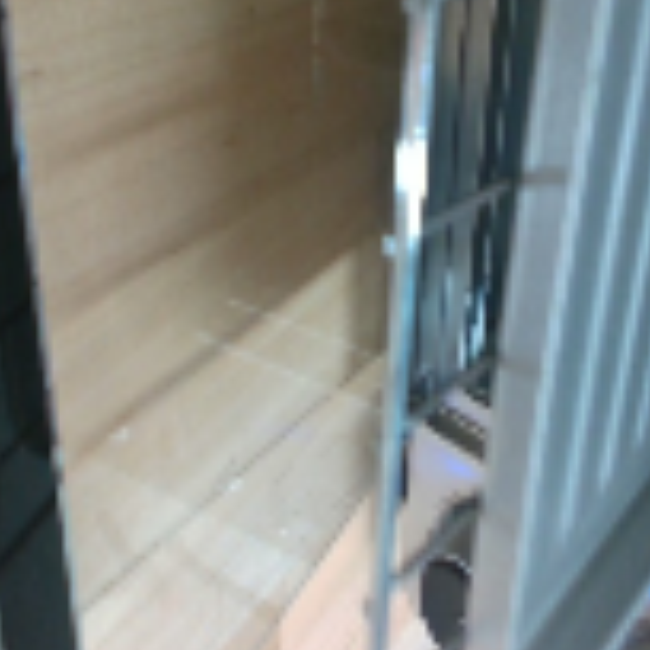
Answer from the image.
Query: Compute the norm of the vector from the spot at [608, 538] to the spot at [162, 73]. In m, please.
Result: 0.145 meters
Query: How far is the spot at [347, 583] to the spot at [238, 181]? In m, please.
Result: 0.157 meters
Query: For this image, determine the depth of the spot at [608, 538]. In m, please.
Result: 0.209 meters
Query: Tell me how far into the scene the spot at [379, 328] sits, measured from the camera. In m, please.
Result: 0.295 meters
